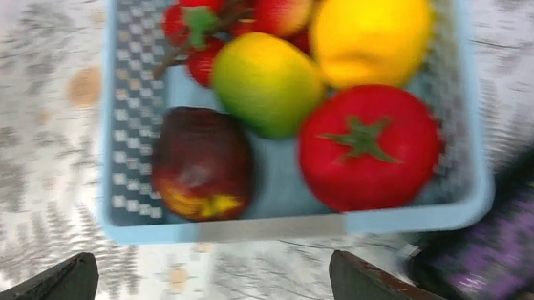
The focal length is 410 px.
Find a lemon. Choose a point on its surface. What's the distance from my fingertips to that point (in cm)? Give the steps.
Where the fingertips would meet: at (212, 262), depth ≈ 14.9 cm
Lemon: at (373, 19), depth ≈ 22.9 cm
Ahead = object depth - fingertip depth = 22.9 - 14.9 = 8.0 cm
Right of the fingertips ≈ 8.9 cm
Down from the fingertips ≈ -12.5 cm
Straight-line distance = √(ahead² + right² + down²) = √(8.0² + 8.9² + (-12.5)²) = 17.3 cm
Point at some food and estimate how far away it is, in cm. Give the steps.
Position in the image: (266, 77)
Edge pixels: (222, 49), (307, 115)
Apparent span = √((307 - 222)² + (115 - 49)²) = 108 px
Real span ≈ 6.8 cm
Depth = focal length × real span / apparent span = 410 × 6.8 / 108 = 25.8 cm
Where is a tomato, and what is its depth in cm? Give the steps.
Position in the image: (370, 143)
Edge pixels: (298, 152), (440, 141)
Apparent span = √((440 - 298)² + (152 - 141)²) = 142 px
Real span ≈ 7.6 cm
Depth = focal length × real span / apparent span = 410 × 7.6 / 142 = 21.9 cm
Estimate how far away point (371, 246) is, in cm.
28.0
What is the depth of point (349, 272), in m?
0.129
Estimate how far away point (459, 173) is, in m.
0.214
